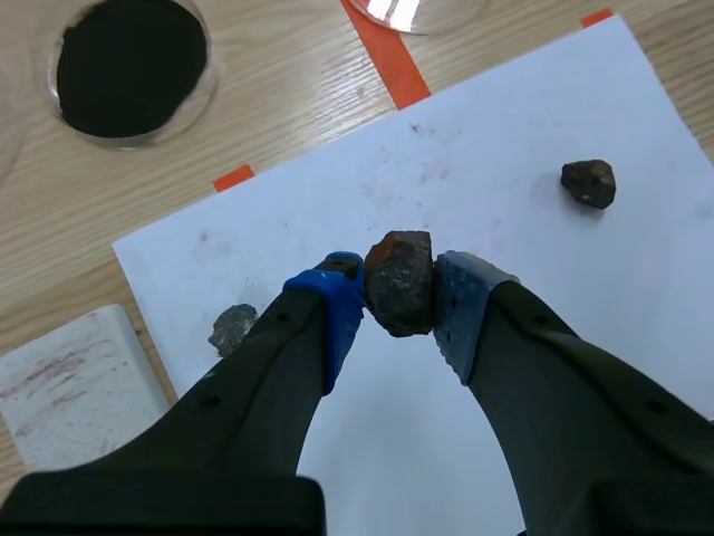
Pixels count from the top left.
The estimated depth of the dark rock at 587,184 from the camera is 8 in.
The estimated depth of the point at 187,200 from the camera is 9 in.
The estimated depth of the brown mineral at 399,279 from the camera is 5 in.
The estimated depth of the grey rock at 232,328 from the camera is 8 in.
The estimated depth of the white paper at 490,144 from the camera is 9 in.
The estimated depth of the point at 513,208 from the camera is 9 in.
